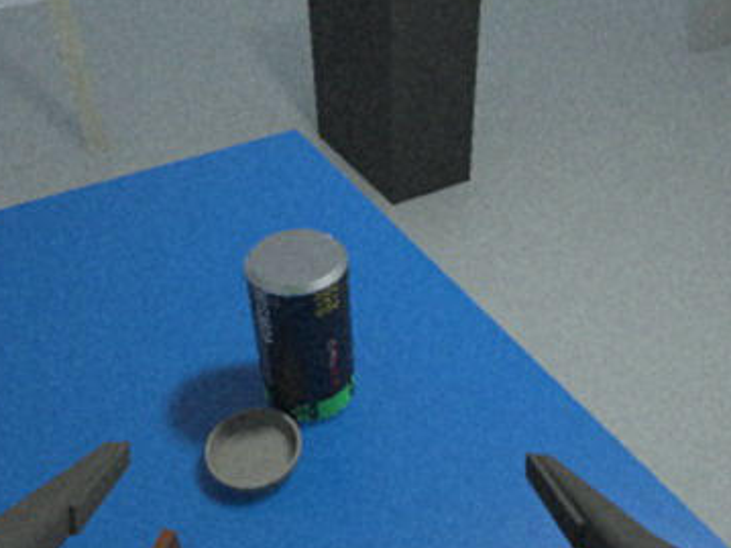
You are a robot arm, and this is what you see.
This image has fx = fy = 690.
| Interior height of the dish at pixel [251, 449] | 1 centimetre |
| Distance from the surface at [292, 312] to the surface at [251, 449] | 11 centimetres |
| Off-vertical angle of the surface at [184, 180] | 90° |
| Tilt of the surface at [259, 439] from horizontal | 0° |
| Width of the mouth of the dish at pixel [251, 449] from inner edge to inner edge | 6 centimetres |
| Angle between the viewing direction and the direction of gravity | 51° |
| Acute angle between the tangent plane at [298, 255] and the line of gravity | 90° |
